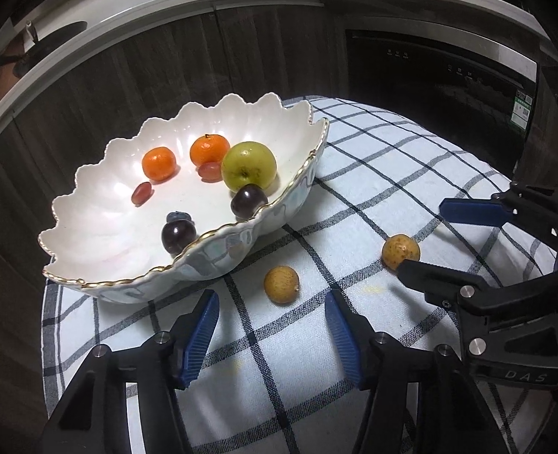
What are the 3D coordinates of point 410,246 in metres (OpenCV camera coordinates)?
(0.085, 0.012, 0.129)

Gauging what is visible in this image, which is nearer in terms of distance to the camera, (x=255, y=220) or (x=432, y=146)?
(x=255, y=220)

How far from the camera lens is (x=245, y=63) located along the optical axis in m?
0.505

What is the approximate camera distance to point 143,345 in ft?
0.216

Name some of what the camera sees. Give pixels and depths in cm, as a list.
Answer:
- apple (248, 166): 17.6 cm
- checked cloth (385, 162): 22.9 cm

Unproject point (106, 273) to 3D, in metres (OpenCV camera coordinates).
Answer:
(-0.137, 0.036, 0.141)

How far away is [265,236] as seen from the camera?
6.97 inches

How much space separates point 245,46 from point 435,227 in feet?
2.030

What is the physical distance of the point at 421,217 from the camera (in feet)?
0.557

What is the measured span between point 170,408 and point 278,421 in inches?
2.96

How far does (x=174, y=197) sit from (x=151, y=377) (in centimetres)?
20.1

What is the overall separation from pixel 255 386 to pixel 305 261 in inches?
3.51

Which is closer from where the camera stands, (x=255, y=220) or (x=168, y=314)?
(x=255, y=220)

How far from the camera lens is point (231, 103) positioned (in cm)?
26.4

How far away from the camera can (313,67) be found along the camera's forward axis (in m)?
0.601

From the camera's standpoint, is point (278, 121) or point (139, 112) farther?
point (139, 112)

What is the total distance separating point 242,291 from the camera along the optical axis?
5.78 inches

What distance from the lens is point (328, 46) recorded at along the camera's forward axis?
1.854 feet
